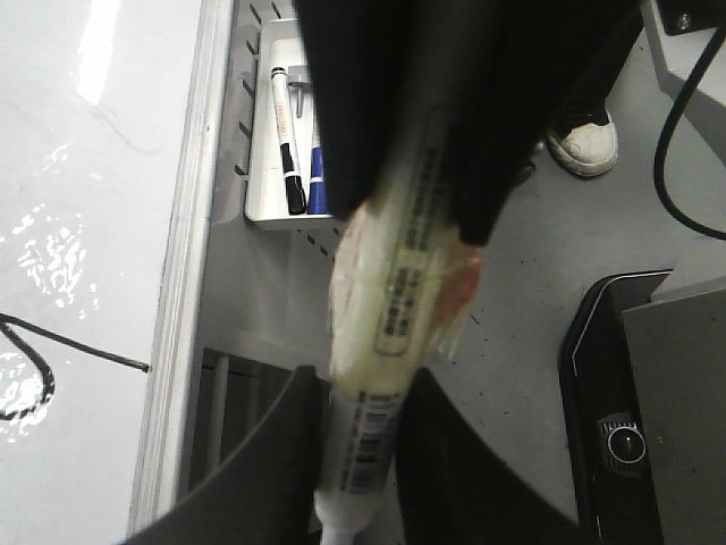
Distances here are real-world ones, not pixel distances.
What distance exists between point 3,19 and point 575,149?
997mm

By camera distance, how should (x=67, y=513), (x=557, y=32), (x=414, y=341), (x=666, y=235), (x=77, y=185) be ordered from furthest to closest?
(x=666, y=235) > (x=77, y=185) > (x=67, y=513) > (x=414, y=341) > (x=557, y=32)

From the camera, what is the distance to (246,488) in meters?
0.071

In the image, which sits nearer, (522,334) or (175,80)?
(175,80)

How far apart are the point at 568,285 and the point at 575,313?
0.084 metres

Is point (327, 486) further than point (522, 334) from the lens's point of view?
No

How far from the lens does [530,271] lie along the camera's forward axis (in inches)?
42.12

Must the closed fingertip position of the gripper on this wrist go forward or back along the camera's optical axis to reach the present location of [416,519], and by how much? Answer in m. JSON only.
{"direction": "back", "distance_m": 0.020}

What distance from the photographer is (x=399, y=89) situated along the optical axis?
77 mm

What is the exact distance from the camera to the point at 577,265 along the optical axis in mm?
1054

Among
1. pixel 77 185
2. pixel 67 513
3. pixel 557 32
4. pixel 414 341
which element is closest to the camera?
pixel 557 32

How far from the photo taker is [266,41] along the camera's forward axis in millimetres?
510

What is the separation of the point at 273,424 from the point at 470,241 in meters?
0.042

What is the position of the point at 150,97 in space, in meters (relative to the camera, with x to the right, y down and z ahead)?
(-0.115, -0.082, 0.303)

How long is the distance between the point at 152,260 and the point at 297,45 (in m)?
0.302

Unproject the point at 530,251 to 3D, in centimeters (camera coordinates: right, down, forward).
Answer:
(32.2, 0.3, 108.3)

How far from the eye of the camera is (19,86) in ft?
0.877

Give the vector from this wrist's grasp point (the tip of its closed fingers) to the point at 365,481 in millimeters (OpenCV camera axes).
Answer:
(1, 12, -7)

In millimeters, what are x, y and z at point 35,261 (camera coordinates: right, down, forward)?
(-147, 5, 252)

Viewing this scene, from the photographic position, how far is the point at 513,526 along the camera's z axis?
65 mm

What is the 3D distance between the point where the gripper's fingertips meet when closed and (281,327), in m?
0.398

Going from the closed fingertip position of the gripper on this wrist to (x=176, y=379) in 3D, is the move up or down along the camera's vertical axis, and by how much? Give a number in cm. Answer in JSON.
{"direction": "down", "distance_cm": 3.0}

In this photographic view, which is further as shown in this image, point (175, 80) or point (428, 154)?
point (175, 80)

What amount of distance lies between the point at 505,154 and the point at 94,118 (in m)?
0.264

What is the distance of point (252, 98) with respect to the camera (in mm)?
481

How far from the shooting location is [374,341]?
9.6 cm

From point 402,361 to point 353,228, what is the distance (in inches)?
0.97
